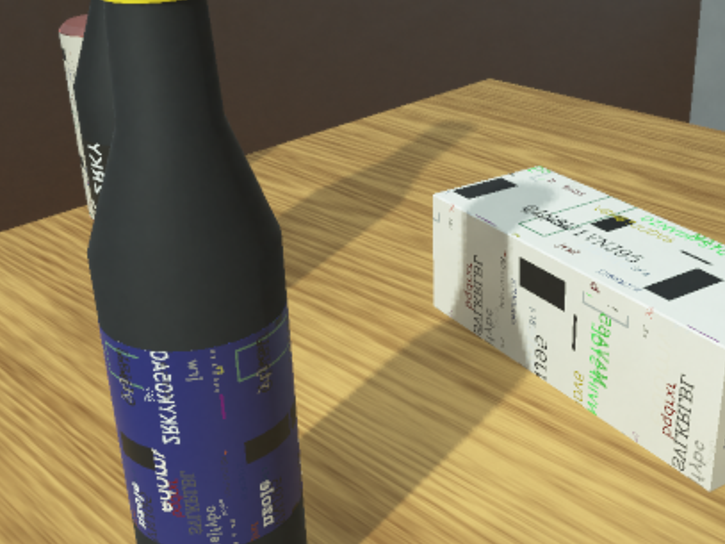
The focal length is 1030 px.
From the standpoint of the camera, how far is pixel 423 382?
50.1 cm

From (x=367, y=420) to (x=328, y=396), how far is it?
0.092ft

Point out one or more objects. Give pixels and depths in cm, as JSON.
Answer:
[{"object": "box", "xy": [642, 320], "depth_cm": 42.3}, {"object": "bottle", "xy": [193, 309], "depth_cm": 30.1}]

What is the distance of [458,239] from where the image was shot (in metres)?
0.530

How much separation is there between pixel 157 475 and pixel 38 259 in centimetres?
35.8

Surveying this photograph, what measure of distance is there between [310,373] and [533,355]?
4.34 inches

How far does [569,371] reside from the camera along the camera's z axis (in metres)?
0.477

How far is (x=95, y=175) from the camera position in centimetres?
49.7

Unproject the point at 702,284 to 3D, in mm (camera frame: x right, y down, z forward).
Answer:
(145, 5, 434)

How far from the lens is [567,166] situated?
76.3 centimetres

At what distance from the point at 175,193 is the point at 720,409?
23.1cm

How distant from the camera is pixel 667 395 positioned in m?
0.422

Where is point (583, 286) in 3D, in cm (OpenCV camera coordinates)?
(9.8, 0.6, 45.1)

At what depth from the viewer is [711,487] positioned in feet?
1.359

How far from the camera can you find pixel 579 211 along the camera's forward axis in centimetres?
51.1
